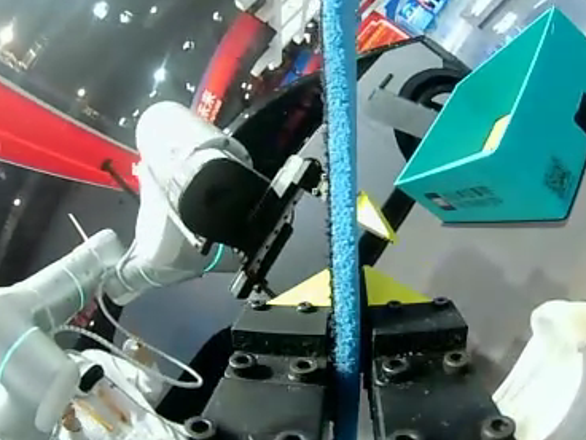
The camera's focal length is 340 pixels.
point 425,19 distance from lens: 5.73 meters
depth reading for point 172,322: 2.65 meters
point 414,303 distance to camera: 0.09 meters
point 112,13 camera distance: 4.39 meters
